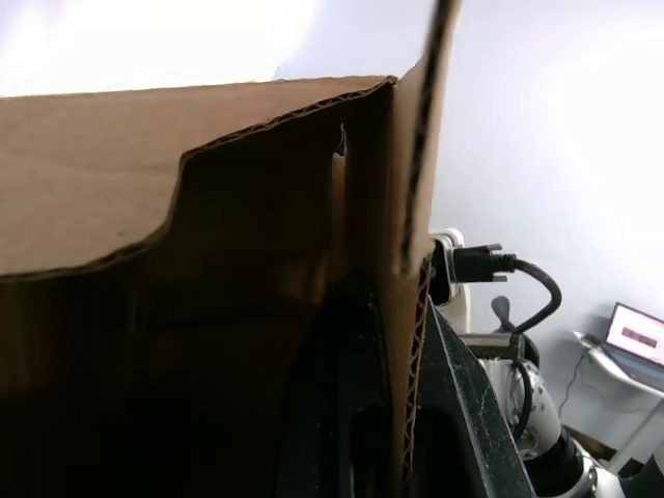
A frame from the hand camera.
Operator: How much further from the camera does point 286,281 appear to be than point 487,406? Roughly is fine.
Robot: About 8 cm
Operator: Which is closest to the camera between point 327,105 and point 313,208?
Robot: Point 327,105
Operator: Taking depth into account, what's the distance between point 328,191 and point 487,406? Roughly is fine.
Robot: About 8 cm
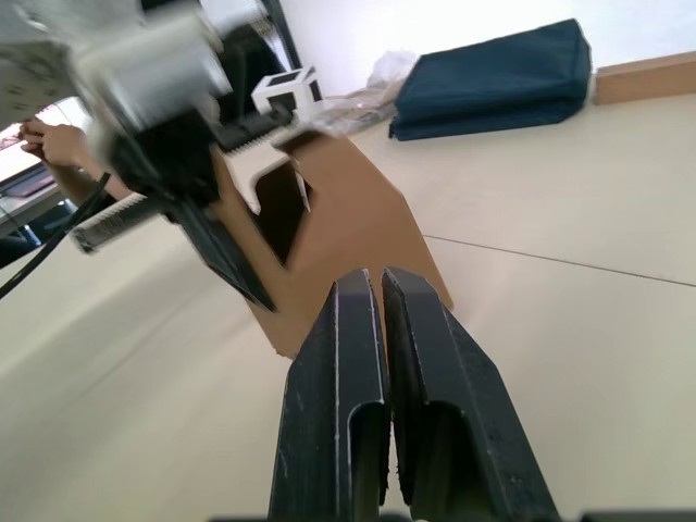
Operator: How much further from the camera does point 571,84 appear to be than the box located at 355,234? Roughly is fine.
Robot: About 26 cm
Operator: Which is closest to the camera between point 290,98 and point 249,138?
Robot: Point 249,138
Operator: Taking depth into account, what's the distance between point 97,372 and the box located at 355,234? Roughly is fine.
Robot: About 29 cm
